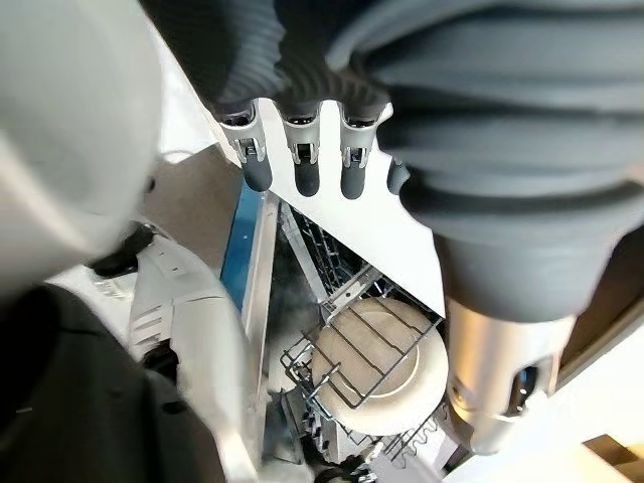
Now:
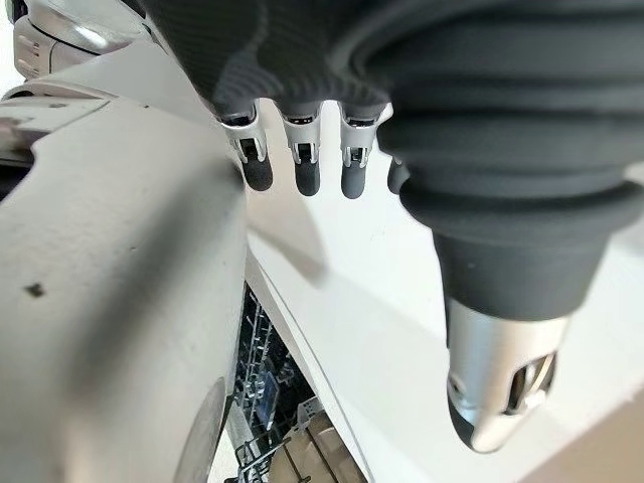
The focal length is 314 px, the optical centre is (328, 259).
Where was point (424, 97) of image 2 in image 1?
on the gripper
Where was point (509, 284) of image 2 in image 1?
on the gripper
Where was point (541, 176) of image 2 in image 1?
on the gripper
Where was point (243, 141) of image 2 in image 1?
on the gripper
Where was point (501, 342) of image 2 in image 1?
on the gripper
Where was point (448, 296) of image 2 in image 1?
on the gripper
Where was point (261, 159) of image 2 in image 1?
on the gripper
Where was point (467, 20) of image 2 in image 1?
on the gripper
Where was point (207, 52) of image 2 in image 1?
on the gripper
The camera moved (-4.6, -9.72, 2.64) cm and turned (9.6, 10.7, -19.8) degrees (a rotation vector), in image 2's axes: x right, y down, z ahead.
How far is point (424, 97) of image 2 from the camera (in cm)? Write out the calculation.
In image 1: it moves with the camera, so can't triangulate
Depth by eye: about 5.4 cm
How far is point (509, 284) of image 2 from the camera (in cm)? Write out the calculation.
In image 1: it moves with the camera, so can't triangulate
Depth by eye: about 6.2 cm
